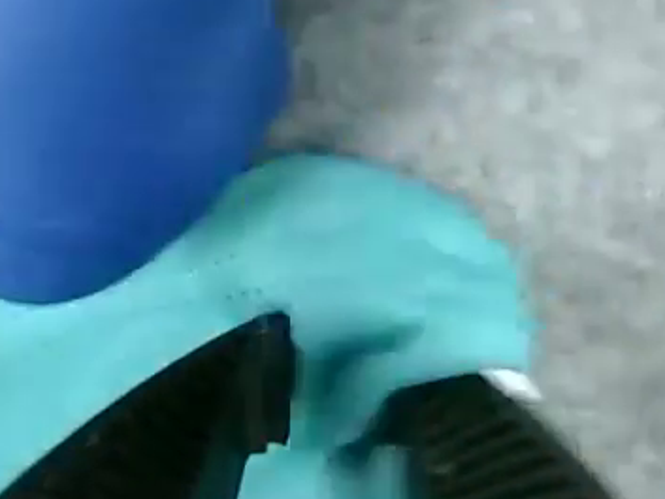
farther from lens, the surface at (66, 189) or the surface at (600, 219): surface at (600, 219)
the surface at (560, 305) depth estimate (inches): 5.0
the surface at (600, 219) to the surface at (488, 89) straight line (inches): 1.0
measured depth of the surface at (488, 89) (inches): 4.3
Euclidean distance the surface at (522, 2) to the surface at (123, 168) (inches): 2.1
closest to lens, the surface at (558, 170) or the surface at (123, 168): surface at (123, 168)
